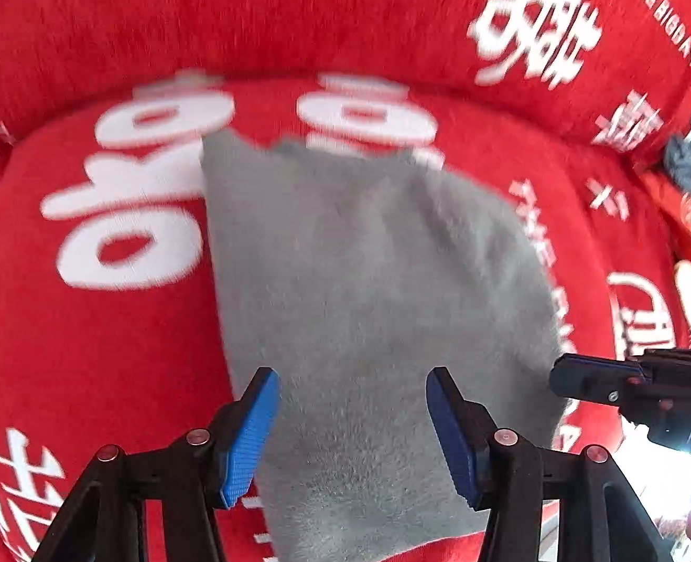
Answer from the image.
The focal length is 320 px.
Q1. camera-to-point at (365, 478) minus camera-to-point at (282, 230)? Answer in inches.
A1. -1.5in.

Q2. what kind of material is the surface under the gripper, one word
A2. Fabric

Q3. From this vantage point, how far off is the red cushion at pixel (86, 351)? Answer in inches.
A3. 6.7in, roughly.

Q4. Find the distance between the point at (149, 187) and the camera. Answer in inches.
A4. Close to 8.7in.

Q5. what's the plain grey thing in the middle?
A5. It's a piece of grey cloth.

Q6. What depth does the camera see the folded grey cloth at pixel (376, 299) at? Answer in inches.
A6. Somewhere near 7.6in.

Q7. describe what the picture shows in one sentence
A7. A wrist-camera view of black gripper fingers with blue pads above a grey cloth lying on a red padded surface with white lettering.

